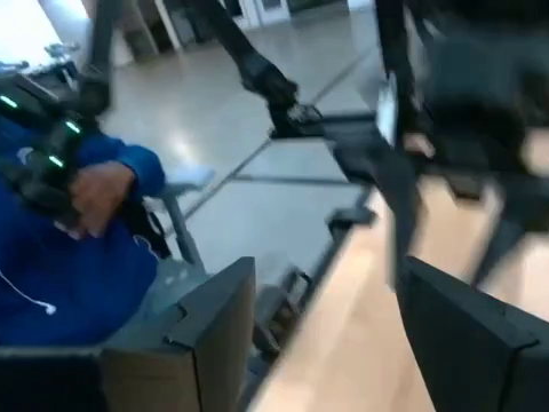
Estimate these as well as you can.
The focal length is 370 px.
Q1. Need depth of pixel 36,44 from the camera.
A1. around 446.1cm

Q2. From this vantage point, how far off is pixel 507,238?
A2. around 19.4cm

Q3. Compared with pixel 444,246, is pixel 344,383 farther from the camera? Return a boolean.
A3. false

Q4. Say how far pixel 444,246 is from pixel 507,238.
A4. around 21.0cm

